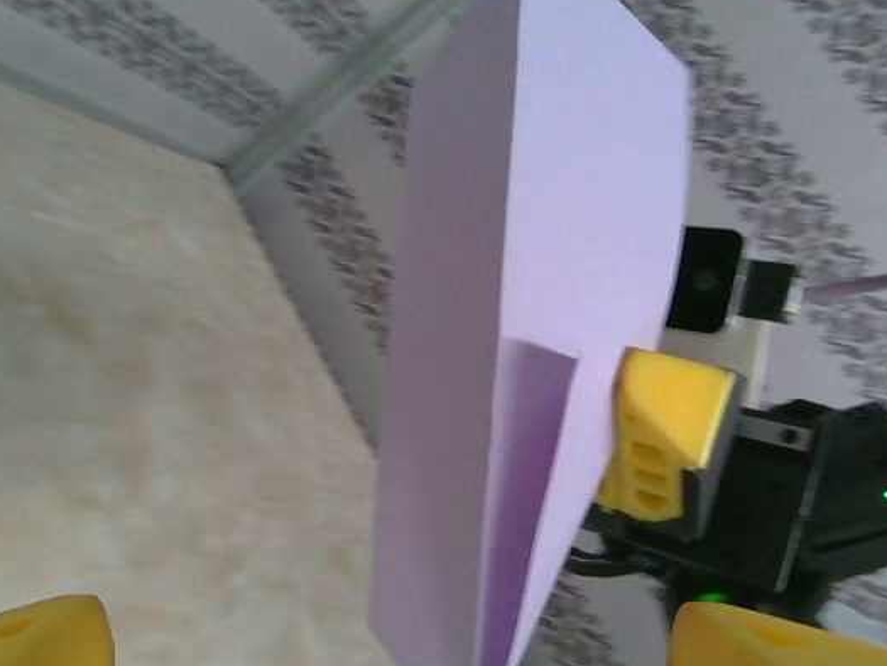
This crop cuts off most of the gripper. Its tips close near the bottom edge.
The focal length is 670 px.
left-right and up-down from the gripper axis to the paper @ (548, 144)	right: 0.033 m; up: 0.057 m
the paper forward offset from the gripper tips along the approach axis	0.080 m
